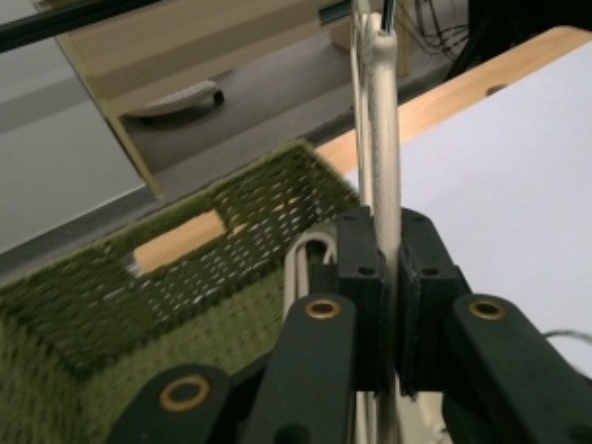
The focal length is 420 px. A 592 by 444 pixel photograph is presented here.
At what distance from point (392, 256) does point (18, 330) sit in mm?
321

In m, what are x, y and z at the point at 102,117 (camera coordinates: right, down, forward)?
(-0.583, -0.317, 1.336)

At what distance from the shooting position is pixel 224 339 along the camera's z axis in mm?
376

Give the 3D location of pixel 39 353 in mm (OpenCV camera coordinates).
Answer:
(-188, 97, 331)

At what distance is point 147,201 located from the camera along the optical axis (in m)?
1.546

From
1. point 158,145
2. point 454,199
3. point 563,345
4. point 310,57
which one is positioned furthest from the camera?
point 310,57

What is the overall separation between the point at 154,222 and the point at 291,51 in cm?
207.9

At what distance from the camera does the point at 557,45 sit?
0.648 m

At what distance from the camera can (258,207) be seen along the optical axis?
37.6cm

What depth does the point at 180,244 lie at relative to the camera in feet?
1.592

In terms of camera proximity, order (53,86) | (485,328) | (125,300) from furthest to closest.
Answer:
1. (53,86)
2. (125,300)
3. (485,328)

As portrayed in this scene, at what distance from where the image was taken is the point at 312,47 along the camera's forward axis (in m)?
2.200

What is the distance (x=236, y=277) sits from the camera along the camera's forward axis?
0.412 meters

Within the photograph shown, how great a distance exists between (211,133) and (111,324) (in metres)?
1.523

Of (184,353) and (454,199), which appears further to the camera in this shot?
(454,199)

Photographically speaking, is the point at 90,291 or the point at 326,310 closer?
the point at 326,310

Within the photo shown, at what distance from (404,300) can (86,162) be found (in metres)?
1.478

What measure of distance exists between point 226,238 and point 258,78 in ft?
6.042

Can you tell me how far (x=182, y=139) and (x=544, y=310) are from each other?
168.9 centimetres

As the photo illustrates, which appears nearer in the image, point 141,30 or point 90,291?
point 90,291

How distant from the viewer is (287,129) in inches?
67.41

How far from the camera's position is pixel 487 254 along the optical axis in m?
0.384

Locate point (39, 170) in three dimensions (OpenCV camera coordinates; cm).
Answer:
(-75.9, -15.5, 133.3)
